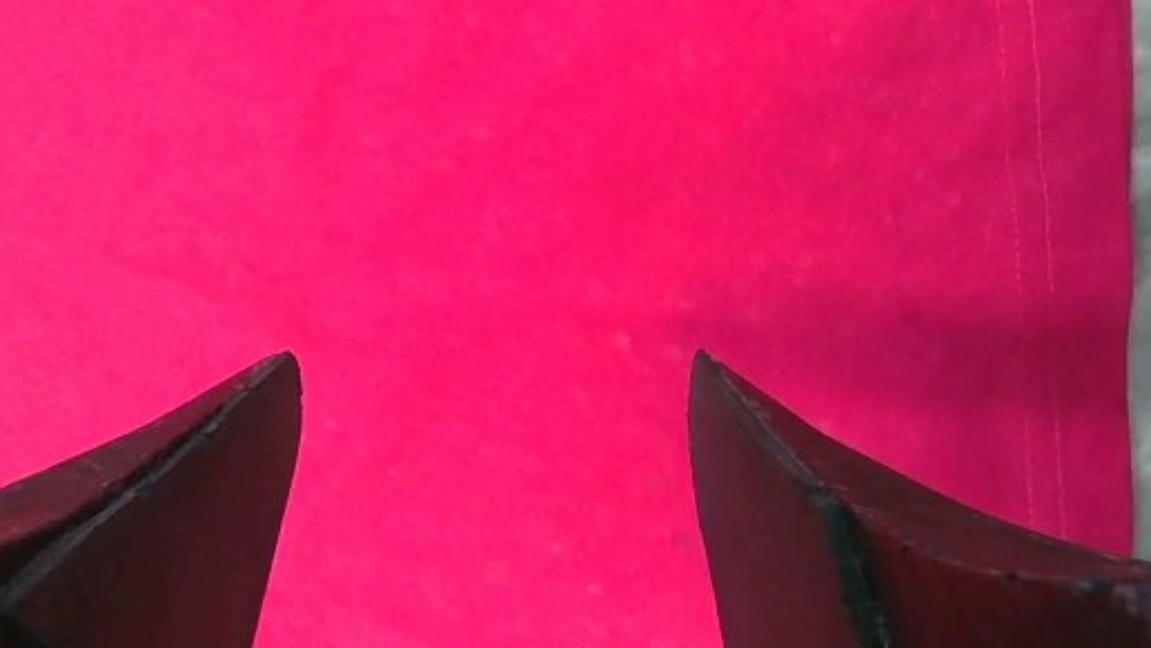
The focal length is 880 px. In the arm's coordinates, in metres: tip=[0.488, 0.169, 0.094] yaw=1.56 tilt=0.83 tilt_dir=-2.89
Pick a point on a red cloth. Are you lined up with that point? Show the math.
Red cloth: at (499, 90)
Where the gripper would land, going straight down: (586, 319)
Gap right in the picture: about -0.023 m
Gap up in the picture: about 0.059 m
Picture right, in the arm's axes = (cos(yaw), sin(yaw)) = (cos(1.56), sin(1.56)) = (0.011, 1.000)
Picture up, in the arm's axes = (-sin(yaw), cos(yaw)) = (-1.000, 0.011)
Move = gap right * picture right + gap up * picture up = -0.023 * (0.011, 1.000) + 0.059 * (-1.000, 0.011) = (-0.059, -0.022) m
Goal = tip + move = (0.488, 0.169) + (-0.059, -0.022) = (0.429, 0.147) m
Length of the move = sqrt((-0.059)^2 + (-0.022)^2) = 0.063 m
Lined up (within 0.02 m)? 0.063 >= 0.02, so no
